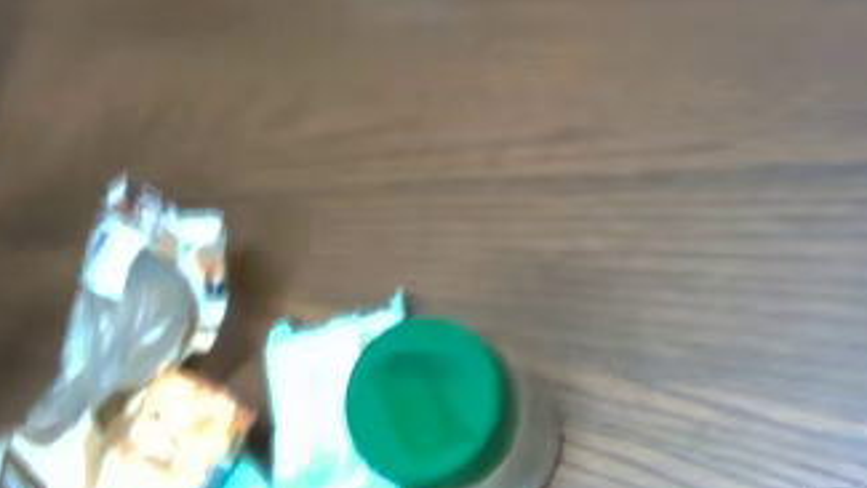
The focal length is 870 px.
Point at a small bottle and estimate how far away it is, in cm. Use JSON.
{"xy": [452, 420], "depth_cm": 32.3}
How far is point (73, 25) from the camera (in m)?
0.699
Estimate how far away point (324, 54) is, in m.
0.554
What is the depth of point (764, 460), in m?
0.345
